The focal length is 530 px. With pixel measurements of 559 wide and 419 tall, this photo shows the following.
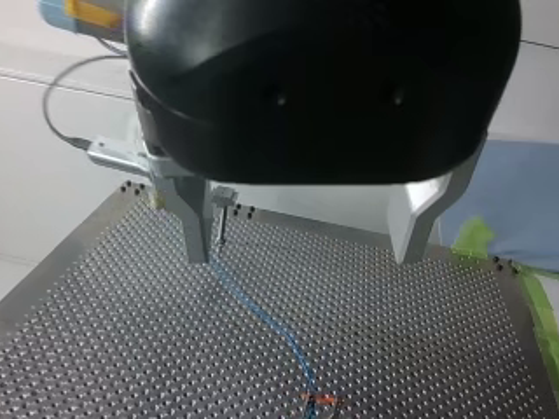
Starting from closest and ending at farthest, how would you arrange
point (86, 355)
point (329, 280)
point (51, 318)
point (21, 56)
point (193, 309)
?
point (86, 355) < point (51, 318) < point (193, 309) < point (329, 280) < point (21, 56)

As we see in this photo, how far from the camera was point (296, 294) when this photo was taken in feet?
2.852

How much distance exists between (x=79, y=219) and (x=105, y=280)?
104.0 centimetres

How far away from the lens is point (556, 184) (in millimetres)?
1304

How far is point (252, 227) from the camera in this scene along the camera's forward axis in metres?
1.039

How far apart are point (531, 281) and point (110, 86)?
122.5 centimetres

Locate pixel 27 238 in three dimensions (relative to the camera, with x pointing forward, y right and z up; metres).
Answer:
(1.855, -0.893, -0.102)

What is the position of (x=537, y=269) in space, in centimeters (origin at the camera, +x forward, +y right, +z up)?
(107.2, 51.1, -12.0)

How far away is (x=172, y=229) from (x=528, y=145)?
0.991m

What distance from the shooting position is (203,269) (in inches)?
35.01

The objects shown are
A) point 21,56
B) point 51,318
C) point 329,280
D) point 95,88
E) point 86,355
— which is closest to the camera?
point 86,355

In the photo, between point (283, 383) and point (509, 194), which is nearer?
point (283, 383)

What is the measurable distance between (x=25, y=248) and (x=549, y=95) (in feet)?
5.792

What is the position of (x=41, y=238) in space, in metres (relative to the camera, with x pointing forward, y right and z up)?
(1.846, -0.839, -0.101)

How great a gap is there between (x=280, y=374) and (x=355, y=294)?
0.794 ft

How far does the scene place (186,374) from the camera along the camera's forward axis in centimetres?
67.8

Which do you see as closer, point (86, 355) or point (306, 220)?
point (86, 355)

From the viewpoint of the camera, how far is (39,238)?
1.847m

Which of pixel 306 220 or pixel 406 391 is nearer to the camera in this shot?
pixel 406 391

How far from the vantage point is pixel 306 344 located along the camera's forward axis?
0.764 m

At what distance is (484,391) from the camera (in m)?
0.735

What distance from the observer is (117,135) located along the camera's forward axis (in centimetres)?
160.9

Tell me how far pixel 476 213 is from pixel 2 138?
56.05 inches
